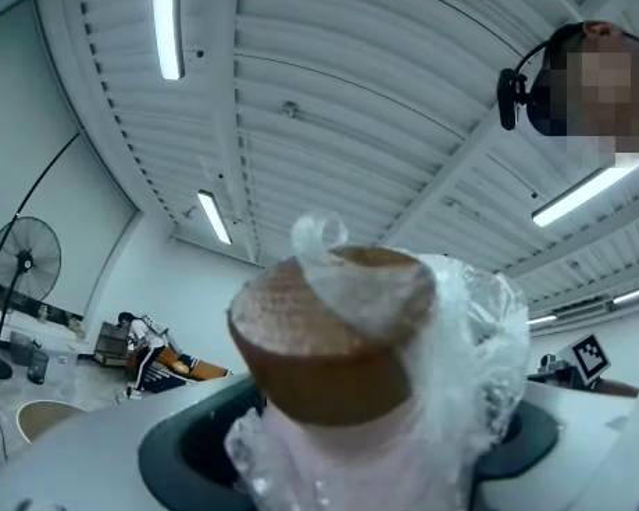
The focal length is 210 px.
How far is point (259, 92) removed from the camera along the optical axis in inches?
59.70

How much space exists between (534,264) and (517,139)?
6.412 ft

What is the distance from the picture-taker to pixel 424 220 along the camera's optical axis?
87.13 inches

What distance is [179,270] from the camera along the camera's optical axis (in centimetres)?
408.7

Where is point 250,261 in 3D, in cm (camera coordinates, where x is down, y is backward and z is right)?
(11.7, -430.4, -140.4)

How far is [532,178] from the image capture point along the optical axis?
4.059 ft

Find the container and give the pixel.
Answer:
[338, 353]

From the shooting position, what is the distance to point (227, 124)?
170.9 centimetres

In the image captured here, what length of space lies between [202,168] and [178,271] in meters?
2.495

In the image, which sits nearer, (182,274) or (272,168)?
(272,168)

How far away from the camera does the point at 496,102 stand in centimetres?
95.9

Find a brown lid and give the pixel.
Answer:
[327,320]

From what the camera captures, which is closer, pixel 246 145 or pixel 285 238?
pixel 246 145

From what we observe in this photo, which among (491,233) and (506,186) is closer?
(506,186)

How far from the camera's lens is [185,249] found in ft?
14.107

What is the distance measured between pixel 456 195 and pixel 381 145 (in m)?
0.897

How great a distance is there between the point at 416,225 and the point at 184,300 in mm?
4296

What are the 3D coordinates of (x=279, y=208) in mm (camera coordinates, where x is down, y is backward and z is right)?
(-623, -2841, -536)

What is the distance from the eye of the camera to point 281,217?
118.71 inches
